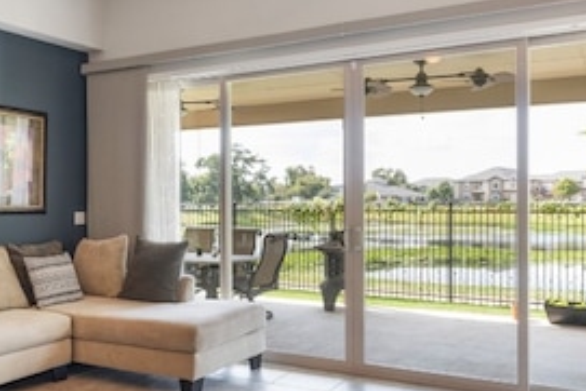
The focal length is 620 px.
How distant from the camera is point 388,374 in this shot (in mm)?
4358

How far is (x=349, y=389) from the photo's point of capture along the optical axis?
13.5ft

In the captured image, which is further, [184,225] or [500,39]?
[184,225]

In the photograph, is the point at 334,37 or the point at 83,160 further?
the point at 83,160

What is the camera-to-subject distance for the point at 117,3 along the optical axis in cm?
544

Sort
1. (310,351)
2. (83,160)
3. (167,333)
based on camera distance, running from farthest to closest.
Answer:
(83,160) → (310,351) → (167,333)

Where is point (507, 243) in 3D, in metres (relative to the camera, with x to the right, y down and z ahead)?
(1.41, 0.32, 4.16)

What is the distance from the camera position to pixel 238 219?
5.15 m

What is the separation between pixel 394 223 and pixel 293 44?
5.00 feet

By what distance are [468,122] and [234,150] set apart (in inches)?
74.7

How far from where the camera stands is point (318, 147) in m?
4.76

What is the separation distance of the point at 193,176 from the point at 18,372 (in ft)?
6.94

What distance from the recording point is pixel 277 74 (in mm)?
4869

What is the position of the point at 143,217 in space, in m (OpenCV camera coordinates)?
(-1.30, 0.19, 5.32)

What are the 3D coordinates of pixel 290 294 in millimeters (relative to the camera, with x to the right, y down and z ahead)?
(-26, 811, 5058)

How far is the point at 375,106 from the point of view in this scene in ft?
14.8

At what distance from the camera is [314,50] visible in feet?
15.0

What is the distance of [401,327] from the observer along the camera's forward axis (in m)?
4.92

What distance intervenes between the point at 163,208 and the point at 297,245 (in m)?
1.23

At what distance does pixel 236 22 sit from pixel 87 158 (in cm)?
197

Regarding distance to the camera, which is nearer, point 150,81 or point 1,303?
point 1,303

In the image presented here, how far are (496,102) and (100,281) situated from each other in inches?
131

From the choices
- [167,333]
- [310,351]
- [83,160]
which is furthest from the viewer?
[83,160]
